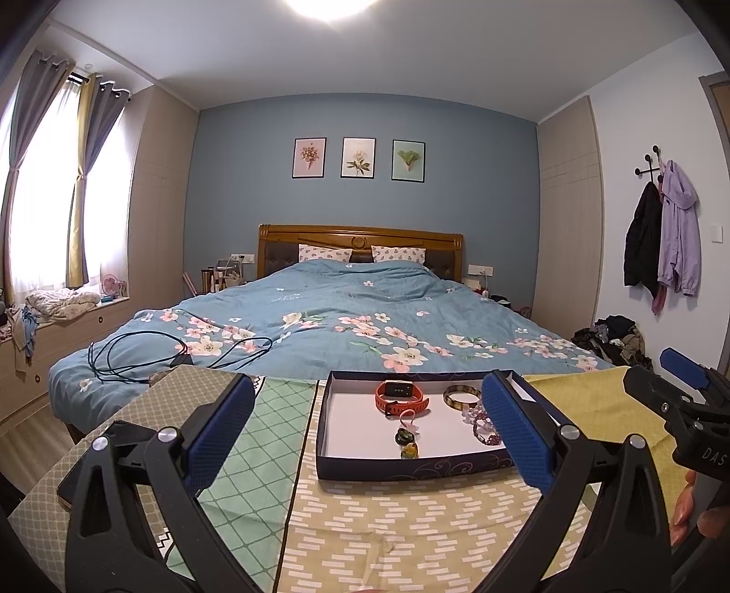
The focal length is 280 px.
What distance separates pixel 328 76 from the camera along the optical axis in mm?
1920

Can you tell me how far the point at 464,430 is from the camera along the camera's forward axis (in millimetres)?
307

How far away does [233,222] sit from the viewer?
95.62 inches

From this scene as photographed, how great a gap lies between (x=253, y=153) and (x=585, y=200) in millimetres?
2995

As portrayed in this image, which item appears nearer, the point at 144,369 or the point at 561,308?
the point at 144,369

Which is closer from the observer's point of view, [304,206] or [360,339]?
[360,339]

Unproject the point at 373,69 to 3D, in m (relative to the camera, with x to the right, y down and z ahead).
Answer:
(0.050, -1.882, 1.796)

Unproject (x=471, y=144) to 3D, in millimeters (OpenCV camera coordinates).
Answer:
(1001, -1437, 2284)

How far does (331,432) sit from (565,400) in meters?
0.368

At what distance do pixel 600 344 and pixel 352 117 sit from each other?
270.4cm

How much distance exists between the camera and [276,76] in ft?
6.019

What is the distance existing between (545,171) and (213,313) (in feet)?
9.723

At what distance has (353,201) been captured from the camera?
94.11 inches

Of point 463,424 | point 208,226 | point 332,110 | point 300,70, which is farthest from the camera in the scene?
point 208,226

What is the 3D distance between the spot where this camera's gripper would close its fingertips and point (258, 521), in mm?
173

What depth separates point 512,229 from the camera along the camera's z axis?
2.408 meters

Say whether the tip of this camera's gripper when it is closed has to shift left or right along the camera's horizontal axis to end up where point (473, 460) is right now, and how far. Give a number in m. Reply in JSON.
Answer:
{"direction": "right", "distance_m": 0.103}

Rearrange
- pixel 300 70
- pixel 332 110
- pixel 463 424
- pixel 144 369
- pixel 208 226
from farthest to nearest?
pixel 208 226 > pixel 332 110 > pixel 300 70 > pixel 144 369 > pixel 463 424

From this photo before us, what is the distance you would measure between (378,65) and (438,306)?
6.499ft

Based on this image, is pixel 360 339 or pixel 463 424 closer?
pixel 463 424

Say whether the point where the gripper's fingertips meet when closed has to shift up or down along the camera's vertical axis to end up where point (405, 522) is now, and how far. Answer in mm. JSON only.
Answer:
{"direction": "down", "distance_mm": 154}

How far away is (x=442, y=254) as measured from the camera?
2.341m

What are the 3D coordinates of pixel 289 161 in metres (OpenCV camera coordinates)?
(-0.718, -1.231, 2.335)

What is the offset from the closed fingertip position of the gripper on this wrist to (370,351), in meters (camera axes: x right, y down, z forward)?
(0.008, 0.105, 0.543)

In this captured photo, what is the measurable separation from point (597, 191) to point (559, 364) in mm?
1746

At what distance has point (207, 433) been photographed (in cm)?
6.7

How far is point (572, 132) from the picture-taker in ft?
5.389
